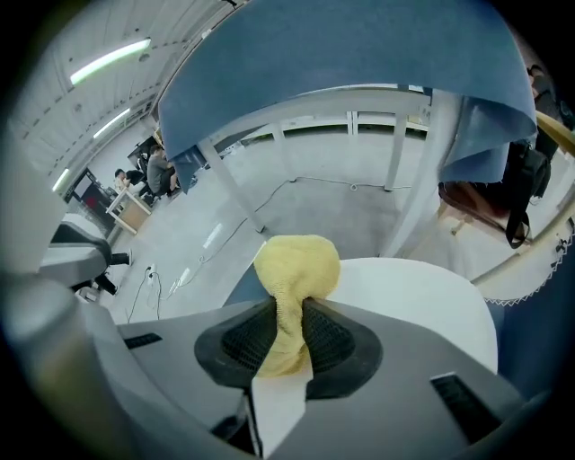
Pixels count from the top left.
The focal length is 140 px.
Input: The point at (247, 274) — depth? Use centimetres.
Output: 19.2
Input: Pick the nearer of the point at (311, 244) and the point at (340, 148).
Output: point at (311, 244)
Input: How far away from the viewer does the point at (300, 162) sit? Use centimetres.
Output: 121.9
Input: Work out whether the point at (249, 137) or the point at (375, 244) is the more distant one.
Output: point at (249, 137)
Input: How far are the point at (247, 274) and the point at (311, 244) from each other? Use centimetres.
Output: 12.1
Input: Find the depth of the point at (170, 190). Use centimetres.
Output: 187.4
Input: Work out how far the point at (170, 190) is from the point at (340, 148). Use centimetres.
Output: 271.0
